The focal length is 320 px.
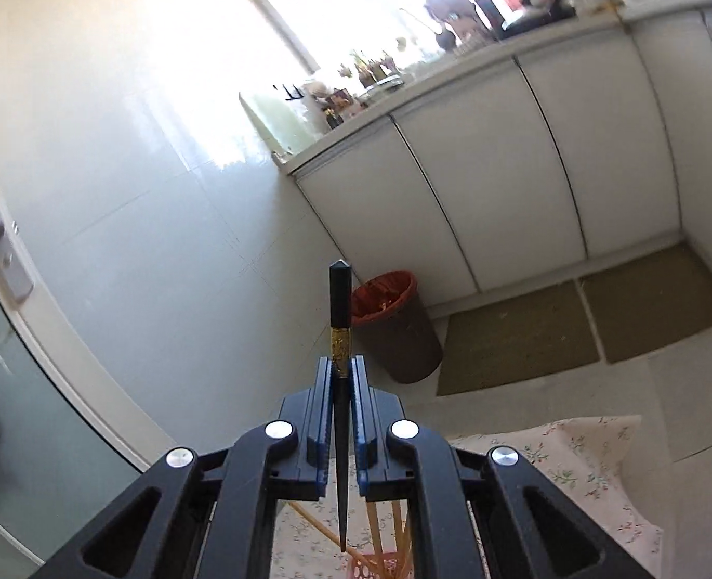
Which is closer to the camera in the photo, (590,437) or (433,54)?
(590,437)

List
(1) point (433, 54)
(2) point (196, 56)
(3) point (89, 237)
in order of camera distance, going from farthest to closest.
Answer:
(1) point (433, 54) > (2) point (196, 56) > (3) point (89, 237)

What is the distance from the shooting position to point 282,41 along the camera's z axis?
1.242 m

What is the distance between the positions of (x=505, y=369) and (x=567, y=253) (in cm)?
42.0

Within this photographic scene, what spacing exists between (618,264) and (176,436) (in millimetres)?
1325

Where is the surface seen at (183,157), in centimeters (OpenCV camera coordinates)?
(-44.0, -34.1, 68.8)

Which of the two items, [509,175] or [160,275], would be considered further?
[509,175]

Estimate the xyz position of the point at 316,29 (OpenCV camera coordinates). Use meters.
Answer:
(-0.183, -1.300, 1.207)

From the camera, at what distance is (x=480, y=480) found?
0.211ft

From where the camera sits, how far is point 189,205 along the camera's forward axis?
68.0 centimetres

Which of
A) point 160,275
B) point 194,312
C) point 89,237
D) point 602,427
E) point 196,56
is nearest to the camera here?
point 602,427

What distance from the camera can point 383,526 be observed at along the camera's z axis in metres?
0.382

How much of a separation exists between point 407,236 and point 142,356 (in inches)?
32.50

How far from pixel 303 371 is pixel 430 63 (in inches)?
51.74

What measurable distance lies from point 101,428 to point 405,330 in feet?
2.556

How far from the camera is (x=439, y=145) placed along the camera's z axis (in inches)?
31.86

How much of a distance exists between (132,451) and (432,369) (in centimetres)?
87.3

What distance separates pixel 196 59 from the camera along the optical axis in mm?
768

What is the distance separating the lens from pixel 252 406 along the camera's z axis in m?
0.688

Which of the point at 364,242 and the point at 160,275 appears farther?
the point at 364,242

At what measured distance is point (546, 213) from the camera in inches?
31.74

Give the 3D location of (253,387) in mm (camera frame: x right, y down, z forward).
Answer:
(-241, 232, 707)

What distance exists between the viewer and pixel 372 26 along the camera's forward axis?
44.15 inches
